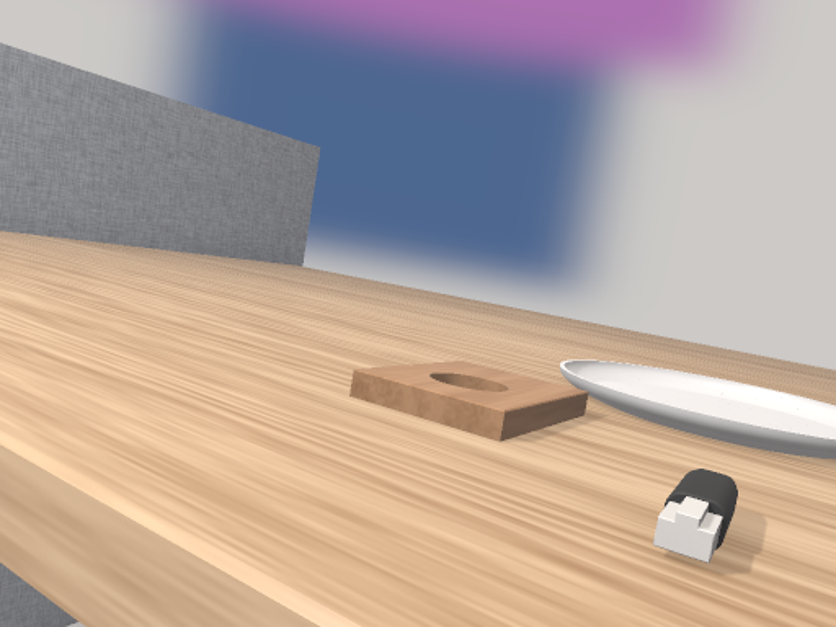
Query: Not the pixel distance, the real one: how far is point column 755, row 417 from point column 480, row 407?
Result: Approx. 0.198 m.
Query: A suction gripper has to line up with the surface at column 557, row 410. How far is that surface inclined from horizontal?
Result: Approx. 90°.
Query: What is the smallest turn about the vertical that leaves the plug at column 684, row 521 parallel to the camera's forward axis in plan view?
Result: Approx. 28°.
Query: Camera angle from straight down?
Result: Approx. 86°.
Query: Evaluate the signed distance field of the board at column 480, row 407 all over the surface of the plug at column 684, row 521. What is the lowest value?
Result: Approx. 0.061 m.
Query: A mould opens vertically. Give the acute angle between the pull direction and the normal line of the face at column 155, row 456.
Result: Approx. 0°.
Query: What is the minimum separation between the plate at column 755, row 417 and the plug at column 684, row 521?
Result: Approx. 0.096 m.
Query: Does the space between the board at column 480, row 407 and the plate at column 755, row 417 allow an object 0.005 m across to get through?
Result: Yes.
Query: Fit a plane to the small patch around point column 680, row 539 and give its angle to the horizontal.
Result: Approx. 90°.
